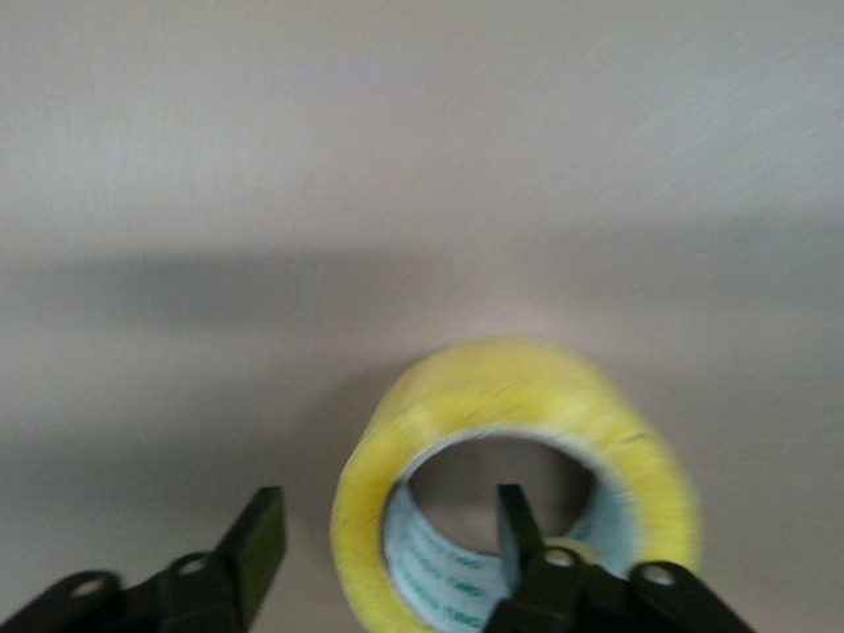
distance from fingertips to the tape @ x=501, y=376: 56 mm.
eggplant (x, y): No eggplant visible.
